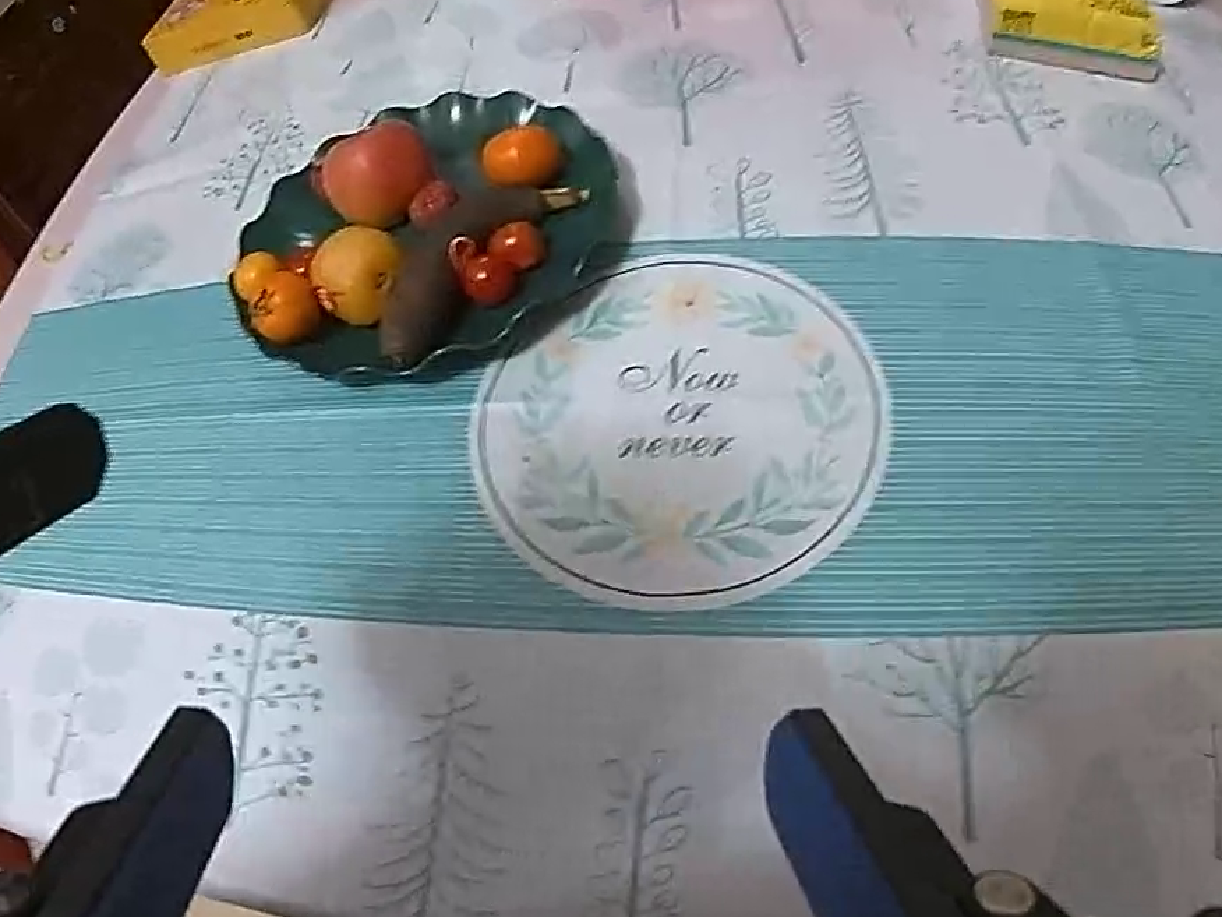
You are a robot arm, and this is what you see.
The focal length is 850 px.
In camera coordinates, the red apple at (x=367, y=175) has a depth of 47.9 cm.
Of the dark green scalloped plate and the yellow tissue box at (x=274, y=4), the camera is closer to the dark green scalloped plate.
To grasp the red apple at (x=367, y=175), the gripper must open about 6.8 cm.
